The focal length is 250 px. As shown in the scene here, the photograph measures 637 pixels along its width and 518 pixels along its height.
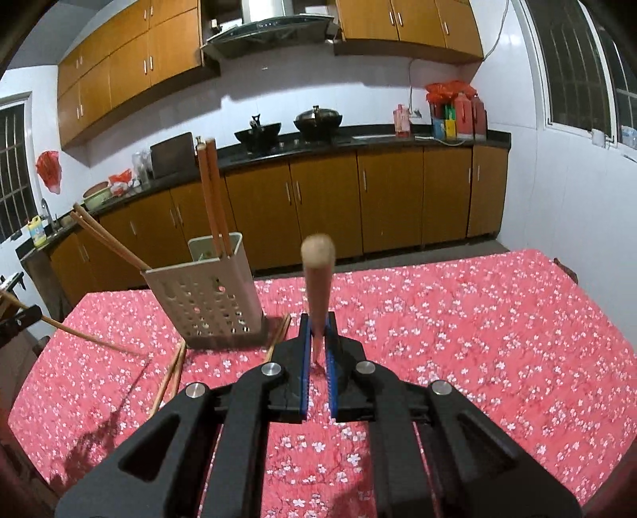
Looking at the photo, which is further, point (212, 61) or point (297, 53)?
point (297, 53)

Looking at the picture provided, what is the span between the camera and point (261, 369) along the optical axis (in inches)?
3.02

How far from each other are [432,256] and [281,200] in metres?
1.046

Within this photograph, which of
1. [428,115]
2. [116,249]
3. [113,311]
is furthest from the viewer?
[428,115]

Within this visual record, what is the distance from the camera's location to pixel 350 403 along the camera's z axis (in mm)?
66

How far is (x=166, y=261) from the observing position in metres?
1.492

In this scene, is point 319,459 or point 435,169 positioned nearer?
point 319,459

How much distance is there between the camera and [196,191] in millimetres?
1280

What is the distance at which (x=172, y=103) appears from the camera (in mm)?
1427

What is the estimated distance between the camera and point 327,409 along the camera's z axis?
0.733 ft

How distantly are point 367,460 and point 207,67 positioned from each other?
6.266 ft

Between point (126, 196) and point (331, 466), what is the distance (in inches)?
72.52

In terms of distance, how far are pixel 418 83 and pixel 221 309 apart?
210.9 cm

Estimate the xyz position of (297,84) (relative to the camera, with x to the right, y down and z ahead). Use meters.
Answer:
(-0.152, -1.287, 1.480)

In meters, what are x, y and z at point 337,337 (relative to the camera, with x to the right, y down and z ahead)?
(0.008, 0.032, 0.097)

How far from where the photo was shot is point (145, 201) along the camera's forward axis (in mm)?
1268

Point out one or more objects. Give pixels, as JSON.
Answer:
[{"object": "faucet", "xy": [45, 207]}, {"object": "range hood", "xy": [270, 28]}]

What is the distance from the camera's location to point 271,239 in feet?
4.857
